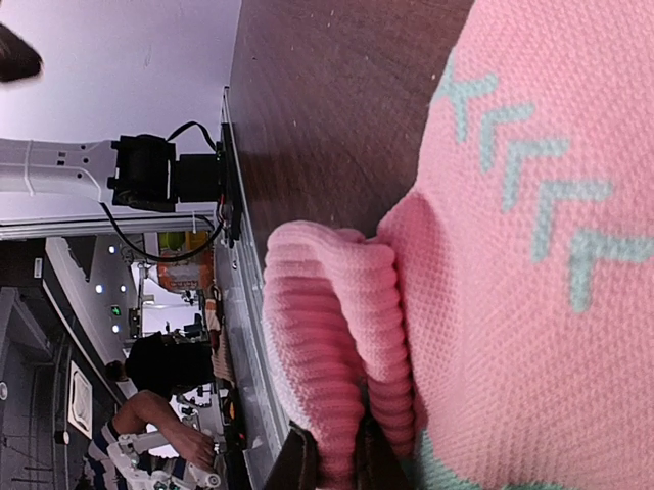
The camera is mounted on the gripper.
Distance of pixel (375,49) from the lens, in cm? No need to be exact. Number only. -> 10
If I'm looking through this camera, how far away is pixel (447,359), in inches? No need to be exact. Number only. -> 3
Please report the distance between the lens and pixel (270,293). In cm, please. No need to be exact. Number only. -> 9
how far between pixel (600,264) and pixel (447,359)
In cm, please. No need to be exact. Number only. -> 4
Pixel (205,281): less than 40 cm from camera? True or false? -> false
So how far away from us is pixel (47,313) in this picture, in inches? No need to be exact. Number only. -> 101
